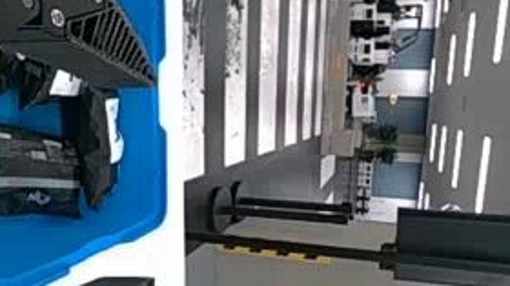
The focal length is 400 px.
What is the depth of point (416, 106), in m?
10.479
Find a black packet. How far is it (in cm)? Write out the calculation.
Pixel: (30, 163)
Endpoints: (27, 214), (29, 131)
Span in pixels = √((29 - 27)² + (214 - 131)²) = 83 px
Physical span ≈ 7.7 cm
Depth = focal length · physical span / span in pixels = 400 · 7.7 / 83 = 37.1 cm
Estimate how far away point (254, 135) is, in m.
3.315
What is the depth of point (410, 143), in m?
10.666
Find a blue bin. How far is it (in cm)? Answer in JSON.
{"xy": [22, 252], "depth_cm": 33.3}
